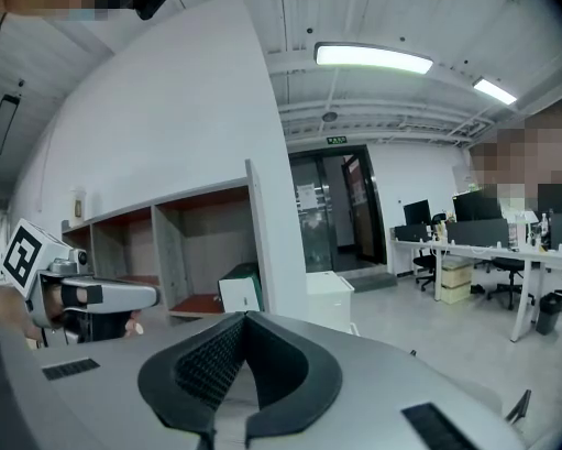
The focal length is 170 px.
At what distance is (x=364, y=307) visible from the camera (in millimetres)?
2149

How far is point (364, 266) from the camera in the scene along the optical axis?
311.1 cm

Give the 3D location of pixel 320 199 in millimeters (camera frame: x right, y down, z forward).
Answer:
(766, -484, 3193)

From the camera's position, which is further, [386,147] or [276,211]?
[386,147]

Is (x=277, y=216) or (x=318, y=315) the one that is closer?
(x=277, y=216)

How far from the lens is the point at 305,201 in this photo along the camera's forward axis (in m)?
3.193

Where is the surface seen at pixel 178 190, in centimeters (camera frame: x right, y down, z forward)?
(-32.1, -11.1, 45.8)

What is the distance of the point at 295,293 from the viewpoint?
17.33 inches

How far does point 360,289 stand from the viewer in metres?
2.694

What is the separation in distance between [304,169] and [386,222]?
1859 mm

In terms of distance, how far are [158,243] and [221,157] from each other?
1.008 ft

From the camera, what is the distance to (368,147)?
3038 mm

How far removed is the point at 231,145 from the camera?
46.4 centimetres

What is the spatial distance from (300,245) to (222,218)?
0.236 m

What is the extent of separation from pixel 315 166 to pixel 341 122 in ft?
3.120

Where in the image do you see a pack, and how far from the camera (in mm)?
(239,289), 286 mm

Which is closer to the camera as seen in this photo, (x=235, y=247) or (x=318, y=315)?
(x=235, y=247)

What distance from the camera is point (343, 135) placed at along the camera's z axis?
244.3 centimetres
